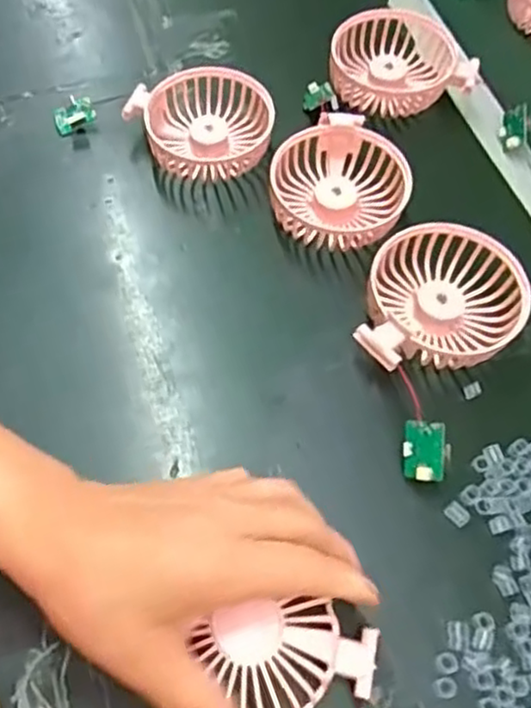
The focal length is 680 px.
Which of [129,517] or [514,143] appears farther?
[514,143]

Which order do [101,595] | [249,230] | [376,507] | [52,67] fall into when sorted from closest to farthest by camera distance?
[101,595], [376,507], [249,230], [52,67]

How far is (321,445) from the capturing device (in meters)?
0.395

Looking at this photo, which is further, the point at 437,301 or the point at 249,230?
the point at 249,230

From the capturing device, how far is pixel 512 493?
387 mm

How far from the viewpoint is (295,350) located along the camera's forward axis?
0.423 metres

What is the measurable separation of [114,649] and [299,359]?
8.07 inches

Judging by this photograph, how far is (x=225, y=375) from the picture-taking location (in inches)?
16.30

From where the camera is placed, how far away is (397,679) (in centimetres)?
34.4

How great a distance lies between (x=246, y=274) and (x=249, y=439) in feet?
0.378

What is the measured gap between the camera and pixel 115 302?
422mm

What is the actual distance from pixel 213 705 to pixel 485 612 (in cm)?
15.5

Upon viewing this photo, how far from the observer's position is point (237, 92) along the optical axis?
0.488 m

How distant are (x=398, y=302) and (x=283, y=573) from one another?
0.665 ft

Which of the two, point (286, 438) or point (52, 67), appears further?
point (52, 67)

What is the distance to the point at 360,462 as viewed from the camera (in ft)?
1.284

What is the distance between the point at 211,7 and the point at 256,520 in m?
0.445

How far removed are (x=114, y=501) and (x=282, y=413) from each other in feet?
0.440

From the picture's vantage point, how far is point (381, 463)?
0.391m

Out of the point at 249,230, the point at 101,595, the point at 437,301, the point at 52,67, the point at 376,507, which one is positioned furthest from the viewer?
the point at 52,67

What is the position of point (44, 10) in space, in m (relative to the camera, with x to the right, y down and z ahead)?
(-0.187, -0.291, 0.545)

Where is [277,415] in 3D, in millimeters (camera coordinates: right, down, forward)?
(5, 36, 404)

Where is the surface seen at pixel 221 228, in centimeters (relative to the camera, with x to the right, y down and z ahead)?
(-3.2, -8.7, 46.7)
